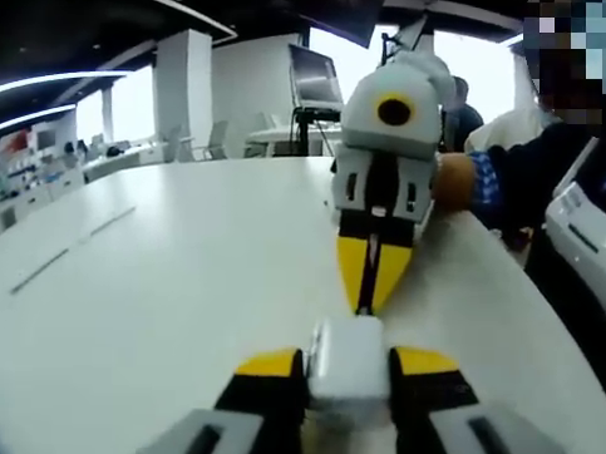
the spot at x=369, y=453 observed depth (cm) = 8.0
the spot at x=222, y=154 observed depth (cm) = 321.4
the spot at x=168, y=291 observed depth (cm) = 20.1
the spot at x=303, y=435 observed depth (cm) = 9.3
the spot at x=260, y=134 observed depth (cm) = 229.3
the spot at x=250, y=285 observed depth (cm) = 20.8
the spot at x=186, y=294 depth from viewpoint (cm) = 19.9
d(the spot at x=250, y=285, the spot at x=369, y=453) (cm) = 15.4
